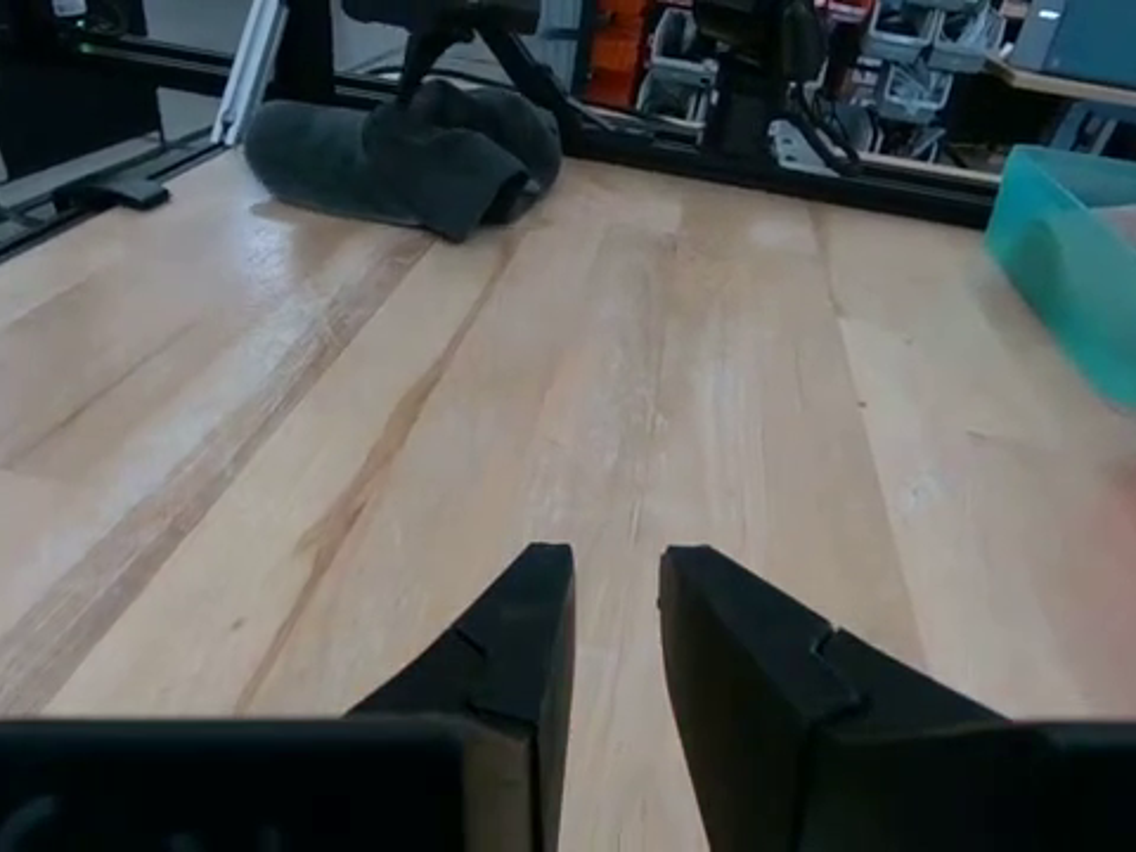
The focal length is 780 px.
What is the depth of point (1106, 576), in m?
0.281
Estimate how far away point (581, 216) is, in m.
0.524
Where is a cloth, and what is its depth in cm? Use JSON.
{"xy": [441, 166], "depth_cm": 45.4}
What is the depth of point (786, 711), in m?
0.066
